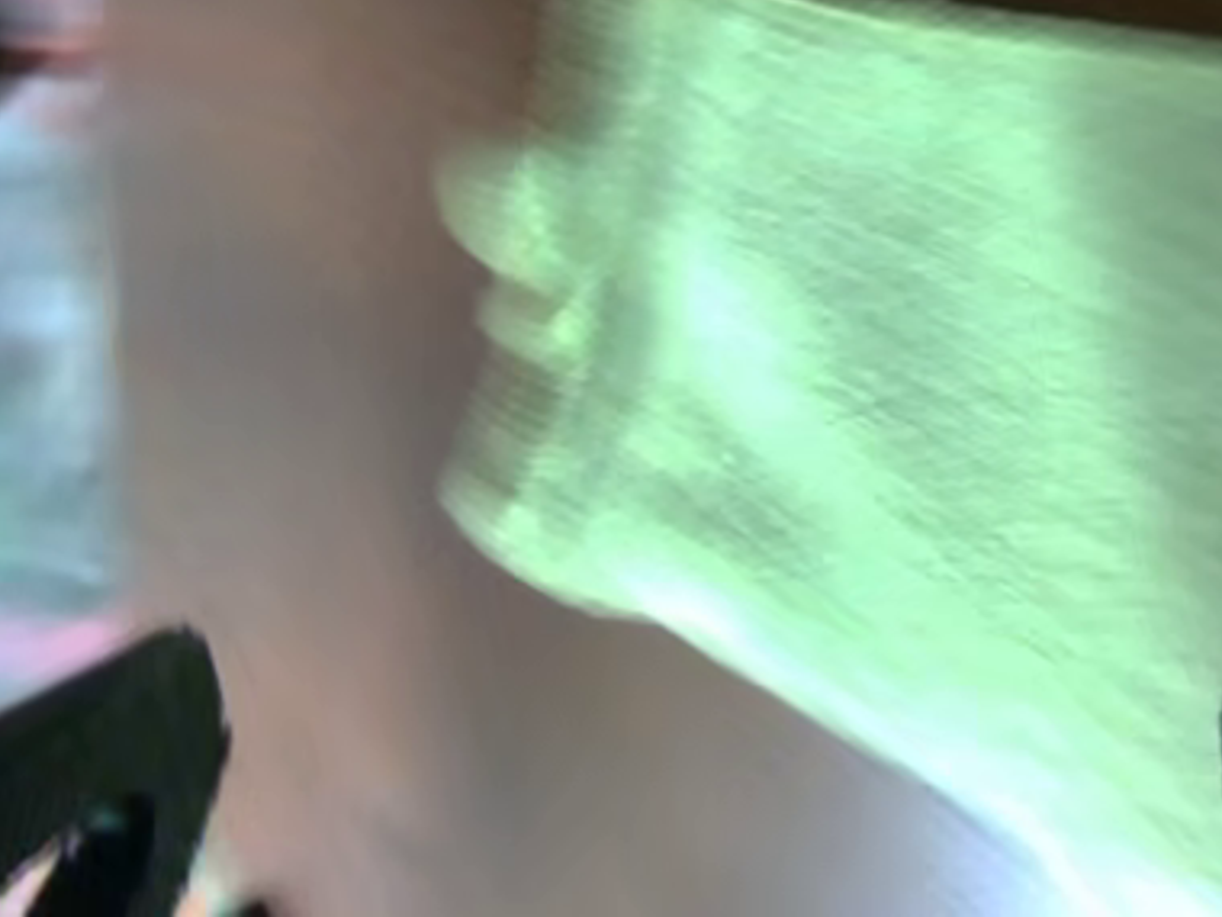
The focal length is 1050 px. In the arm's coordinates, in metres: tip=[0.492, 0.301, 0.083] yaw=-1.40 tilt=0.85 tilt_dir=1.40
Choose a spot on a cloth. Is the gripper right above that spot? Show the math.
Cloth: at (1082, 352)
Going straight down, the gripper lands at: (1138, 508)
Offset right in the picture ≈ -0.011 m
Offset up in the picture ≈ 0.021 m
Picture right, in the arm's axes = (cos(yaw), sin(yaw)) = (cos(-1.40), sin(-1.40)) = (0.170, -0.985)
Picture up, in the arm's axes = (-sin(yaw), cos(yaw)) = (0.985, 0.170)
Move = offset right × picture right + offset up × picture up = -0.011 × (0.170, -0.985) + 0.021 × (0.985, 0.170) = (0.019, 0.014) m
New position = tip + move = (0.492, 0.301) + (0.019, 0.014) = (0.511, 0.315) m
Length of the move = √(0.019² + 0.014²) = 0.024 m
Lined up (within 0.02 m)? 0.024 ≥ 0.02, so no
